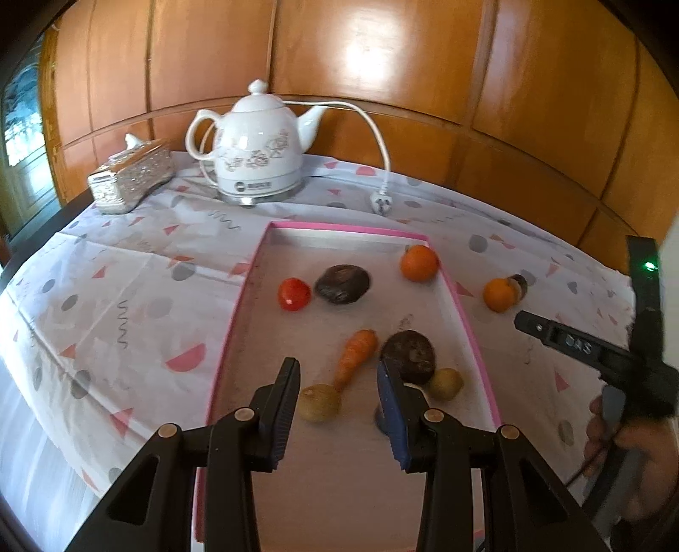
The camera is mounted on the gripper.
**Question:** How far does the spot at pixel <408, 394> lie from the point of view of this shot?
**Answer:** 8.9 cm.

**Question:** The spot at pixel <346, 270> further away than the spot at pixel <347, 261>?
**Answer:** No.

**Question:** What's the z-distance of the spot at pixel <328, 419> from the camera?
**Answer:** 15.4 cm.

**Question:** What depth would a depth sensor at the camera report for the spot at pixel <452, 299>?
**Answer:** 22.7 cm.

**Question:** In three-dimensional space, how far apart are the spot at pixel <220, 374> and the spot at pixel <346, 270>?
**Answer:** 13.7 cm.

